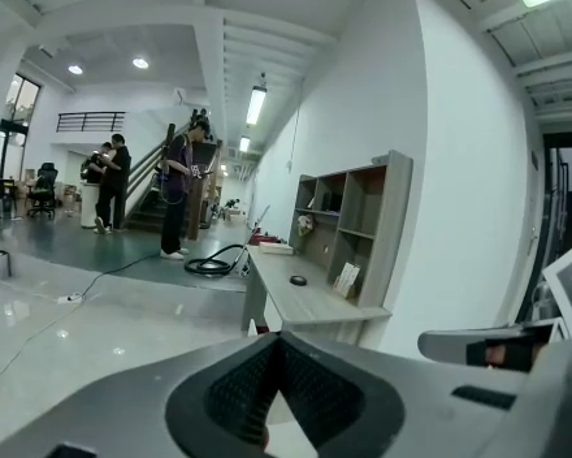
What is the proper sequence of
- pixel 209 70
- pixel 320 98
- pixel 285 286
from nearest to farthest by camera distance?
1. pixel 285 286
2. pixel 320 98
3. pixel 209 70

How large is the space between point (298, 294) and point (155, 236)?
9.728ft

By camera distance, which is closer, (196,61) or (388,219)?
(388,219)

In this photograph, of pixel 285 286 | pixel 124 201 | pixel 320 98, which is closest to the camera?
pixel 285 286

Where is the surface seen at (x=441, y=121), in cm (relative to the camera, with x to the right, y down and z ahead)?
(58.6, -40.5, 58.8)

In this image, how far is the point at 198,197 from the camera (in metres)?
3.038

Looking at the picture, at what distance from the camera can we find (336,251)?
3.033ft

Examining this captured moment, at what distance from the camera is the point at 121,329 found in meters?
1.061

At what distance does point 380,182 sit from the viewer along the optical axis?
853 mm

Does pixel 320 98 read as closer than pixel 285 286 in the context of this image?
No

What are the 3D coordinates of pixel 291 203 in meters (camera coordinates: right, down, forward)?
(0.066, -0.280, 2.152)

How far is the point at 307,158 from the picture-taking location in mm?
1873

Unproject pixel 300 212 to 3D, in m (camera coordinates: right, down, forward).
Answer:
(0.111, -0.121, 1.450)

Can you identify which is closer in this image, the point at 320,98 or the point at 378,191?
the point at 378,191

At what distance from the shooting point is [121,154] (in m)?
2.427

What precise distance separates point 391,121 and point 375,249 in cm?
61.8

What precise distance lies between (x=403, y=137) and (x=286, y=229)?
5.250 ft

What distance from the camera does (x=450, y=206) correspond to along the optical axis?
1.821 ft

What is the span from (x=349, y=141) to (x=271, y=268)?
92.1 cm

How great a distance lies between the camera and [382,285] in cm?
72.4

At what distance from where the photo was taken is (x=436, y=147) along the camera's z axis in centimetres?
61.0

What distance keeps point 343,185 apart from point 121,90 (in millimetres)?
4798

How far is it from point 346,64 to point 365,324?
1.752 metres
